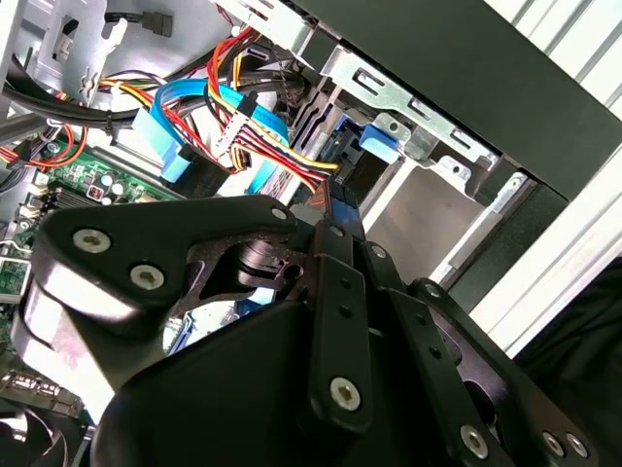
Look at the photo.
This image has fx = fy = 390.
* **dist the point at (601, 181) to the disk at pixel (342, 209) (metres):** 0.35
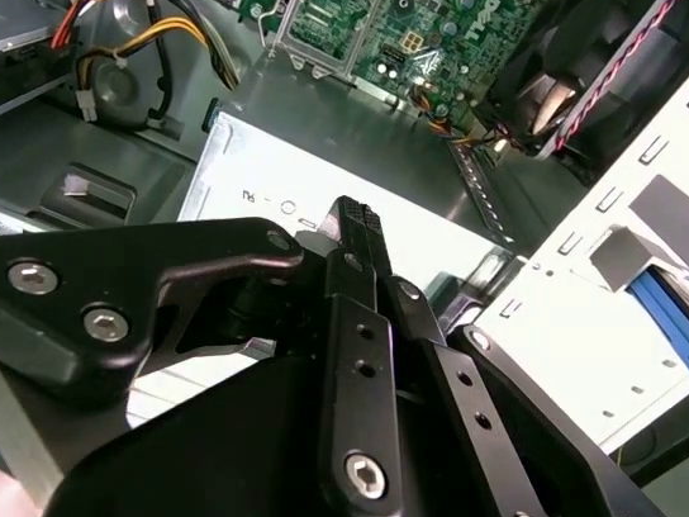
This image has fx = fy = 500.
* **dist the power supply at pixel (262, 184) to the point at (654, 270) (metres):** 0.31
